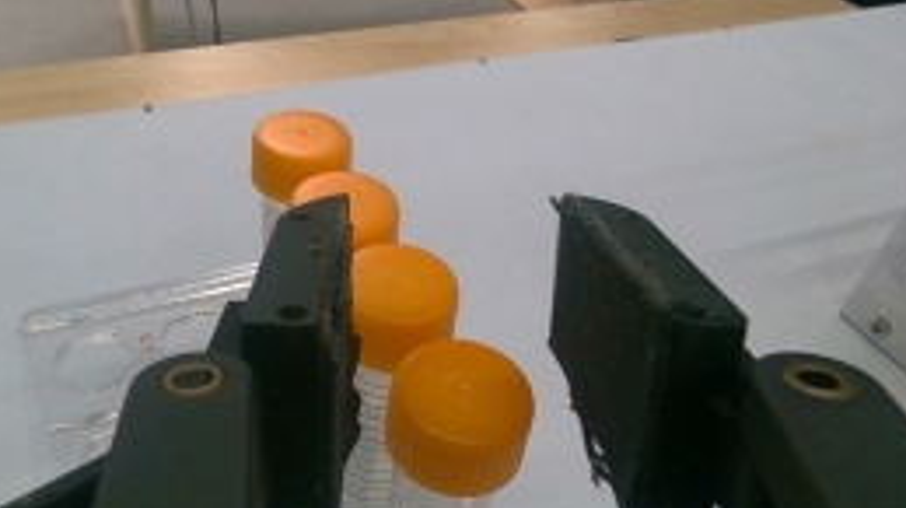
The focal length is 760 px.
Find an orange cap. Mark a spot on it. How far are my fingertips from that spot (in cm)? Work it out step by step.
Where the fingertips would meet: at (444, 262), depth ≈ 11.2 cm
Orange cap: at (463, 394), depth ≈ 10.7 cm
Ahead = object depth − fingertip depth = 10.7 − 11.2 = -0.5 cm
Right of the fingertips ≈ 0.2 cm
Down from the fingertips ≈ 1.8 cm
Total distance = √(ahead² + right² + down²) = √((-0.5)² + 0.2² + 1.8²) = 1.9 cm
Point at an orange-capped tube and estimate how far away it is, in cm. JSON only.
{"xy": [369, 197], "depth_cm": 13.6}
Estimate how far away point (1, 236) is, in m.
0.307
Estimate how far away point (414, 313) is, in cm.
11.2
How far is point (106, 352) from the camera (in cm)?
17.5
